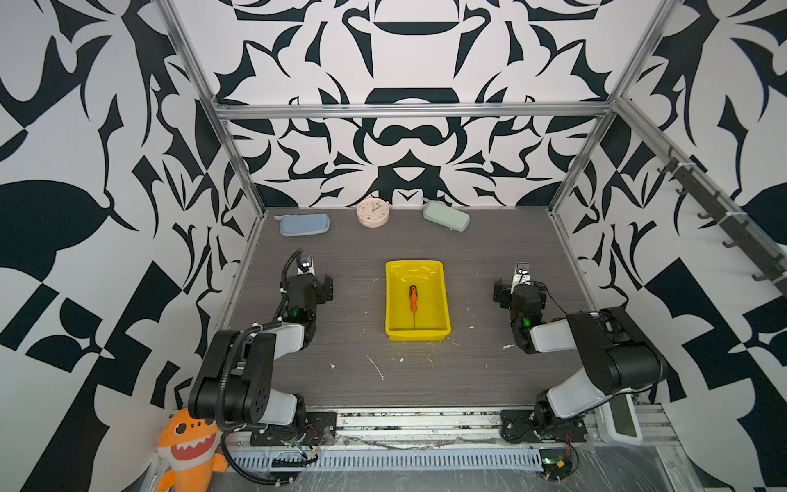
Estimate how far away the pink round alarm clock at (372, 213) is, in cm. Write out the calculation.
Physical span ≈ 12.6 cm
Opposite edges: (356, 213), (389, 213)
Span in pixels = 389 − 356 = 33 px
Focal length ≈ 310 px
Depth = focal length × physical span / span in pixels = 310 × 12.6 / 33 = 118.4 cm
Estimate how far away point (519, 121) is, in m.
0.998
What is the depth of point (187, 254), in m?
0.866
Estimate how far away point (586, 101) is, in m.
0.948
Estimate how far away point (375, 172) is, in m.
1.154
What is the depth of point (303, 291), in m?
0.708
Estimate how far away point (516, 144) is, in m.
1.068
